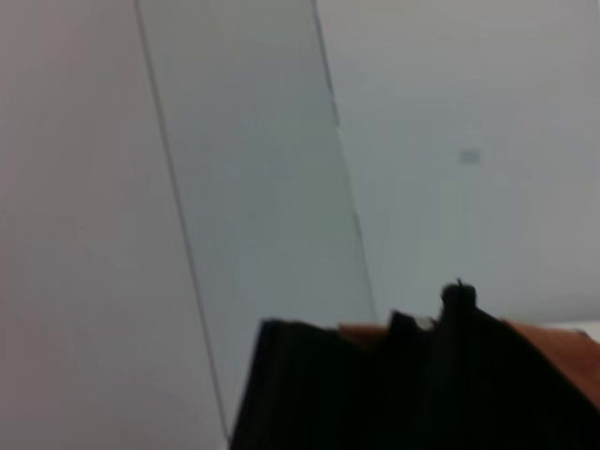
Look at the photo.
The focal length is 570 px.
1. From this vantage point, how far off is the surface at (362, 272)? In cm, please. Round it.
91 centimetres
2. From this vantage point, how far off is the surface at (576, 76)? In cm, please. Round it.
76 centimetres
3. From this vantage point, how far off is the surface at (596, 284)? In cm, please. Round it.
78 centimetres
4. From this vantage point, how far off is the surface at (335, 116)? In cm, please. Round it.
89 centimetres
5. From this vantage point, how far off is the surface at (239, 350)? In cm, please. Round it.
68 centimetres
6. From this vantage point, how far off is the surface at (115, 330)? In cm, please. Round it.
53 centimetres
